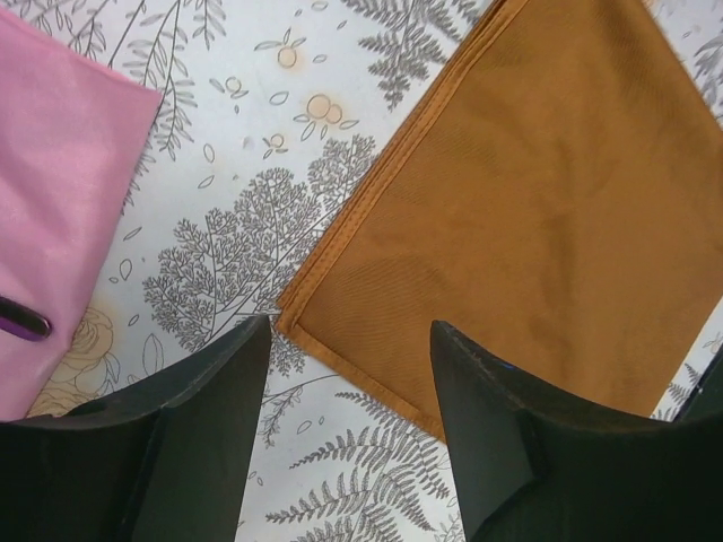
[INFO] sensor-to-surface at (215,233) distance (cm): 19.3
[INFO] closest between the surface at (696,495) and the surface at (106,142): surface at (696,495)
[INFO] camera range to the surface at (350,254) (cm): 21.1
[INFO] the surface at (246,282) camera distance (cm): 20.0
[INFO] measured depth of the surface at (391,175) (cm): 21.1
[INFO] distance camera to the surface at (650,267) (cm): 27.3
